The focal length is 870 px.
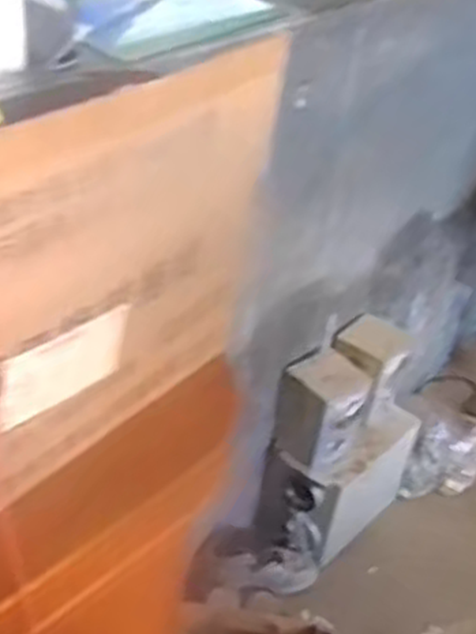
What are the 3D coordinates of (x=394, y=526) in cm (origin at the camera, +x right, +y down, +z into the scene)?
(35.8, 47.9, 194.5)

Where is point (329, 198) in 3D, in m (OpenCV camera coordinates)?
(0.159, -0.205, 1.537)

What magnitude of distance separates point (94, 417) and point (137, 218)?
0.650 ft

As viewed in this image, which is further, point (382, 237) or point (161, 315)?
point (382, 237)

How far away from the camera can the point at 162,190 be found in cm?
69.8

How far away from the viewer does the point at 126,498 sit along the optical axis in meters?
0.76

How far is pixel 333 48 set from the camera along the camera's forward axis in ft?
4.25

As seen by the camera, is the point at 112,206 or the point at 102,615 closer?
the point at 112,206

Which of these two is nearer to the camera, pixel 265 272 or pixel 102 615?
pixel 102 615

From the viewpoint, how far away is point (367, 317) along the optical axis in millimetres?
1878

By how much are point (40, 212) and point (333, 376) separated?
112.6cm

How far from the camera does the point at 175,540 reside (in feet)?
2.90

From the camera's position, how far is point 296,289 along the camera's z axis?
1600mm

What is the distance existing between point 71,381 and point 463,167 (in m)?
1.44

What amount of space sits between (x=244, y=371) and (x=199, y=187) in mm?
832

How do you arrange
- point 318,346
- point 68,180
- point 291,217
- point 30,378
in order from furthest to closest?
point 318,346
point 291,217
point 30,378
point 68,180

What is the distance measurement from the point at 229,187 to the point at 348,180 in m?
0.82

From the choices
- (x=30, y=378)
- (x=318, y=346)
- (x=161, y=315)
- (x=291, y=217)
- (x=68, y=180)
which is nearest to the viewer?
(x=68, y=180)

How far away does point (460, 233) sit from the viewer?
2.17 meters

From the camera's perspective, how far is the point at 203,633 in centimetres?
142.4

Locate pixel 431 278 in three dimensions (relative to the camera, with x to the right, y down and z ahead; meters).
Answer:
(0.474, -0.092, 2.136)

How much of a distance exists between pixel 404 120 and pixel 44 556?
1166 millimetres

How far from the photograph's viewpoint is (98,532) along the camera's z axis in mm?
738
